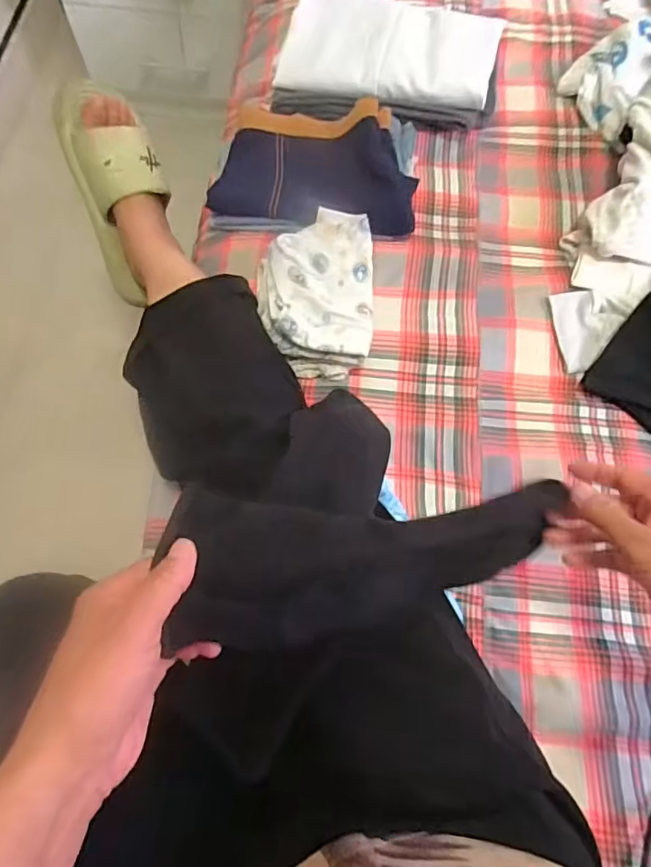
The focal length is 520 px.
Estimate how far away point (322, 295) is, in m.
0.523
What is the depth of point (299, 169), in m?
0.571
